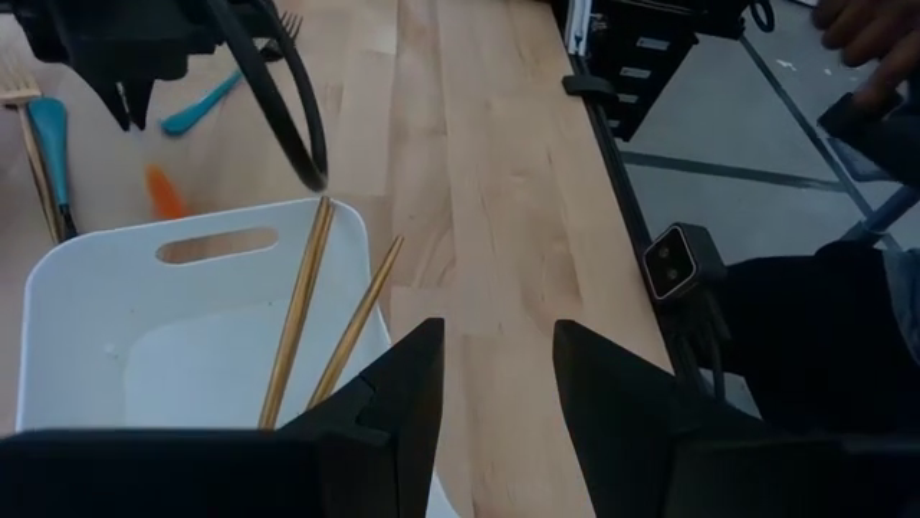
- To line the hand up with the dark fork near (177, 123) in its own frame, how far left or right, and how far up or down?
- 228 mm to the left; 36 mm up
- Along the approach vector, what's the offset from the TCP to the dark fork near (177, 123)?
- About 268 mm
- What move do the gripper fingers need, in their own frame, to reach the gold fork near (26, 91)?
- 328 mm to the left; 58 mm up; 261 mm forward
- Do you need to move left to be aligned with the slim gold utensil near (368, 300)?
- Yes
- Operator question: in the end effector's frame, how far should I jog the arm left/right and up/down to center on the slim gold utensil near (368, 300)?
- 58 mm to the left; 42 mm down
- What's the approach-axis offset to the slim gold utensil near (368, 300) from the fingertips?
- About 119 mm
